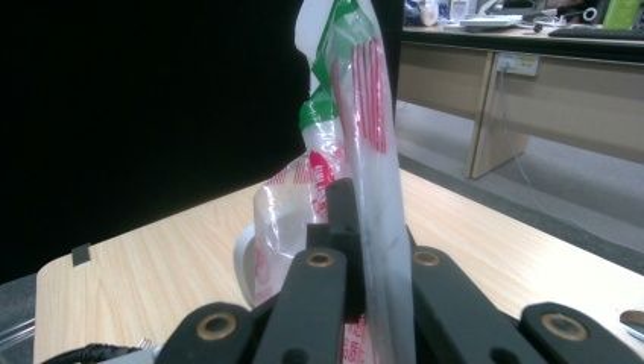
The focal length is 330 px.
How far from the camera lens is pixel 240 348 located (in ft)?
0.171

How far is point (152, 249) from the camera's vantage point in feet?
1.584

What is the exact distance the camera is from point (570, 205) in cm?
166.1

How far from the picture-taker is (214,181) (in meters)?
0.866

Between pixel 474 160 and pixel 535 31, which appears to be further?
pixel 474 160

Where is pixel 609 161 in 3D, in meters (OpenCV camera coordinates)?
(1.765, -0.125, 2.006)

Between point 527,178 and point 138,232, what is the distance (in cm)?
203.4

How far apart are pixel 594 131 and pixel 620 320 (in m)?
1.382

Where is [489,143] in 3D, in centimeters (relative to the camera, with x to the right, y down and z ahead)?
(92.7, -21.3, 181.2)

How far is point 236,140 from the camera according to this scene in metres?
0.853

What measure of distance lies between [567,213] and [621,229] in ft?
0.684

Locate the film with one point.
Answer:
[372, 220]

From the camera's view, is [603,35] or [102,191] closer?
[102,191]

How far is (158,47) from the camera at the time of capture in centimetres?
67.9

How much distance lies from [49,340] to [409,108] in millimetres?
2987

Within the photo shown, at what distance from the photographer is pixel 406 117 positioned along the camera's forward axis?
282.9 centimetres

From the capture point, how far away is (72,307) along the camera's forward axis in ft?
1.306

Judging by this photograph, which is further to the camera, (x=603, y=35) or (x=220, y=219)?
(x=603, y=35)
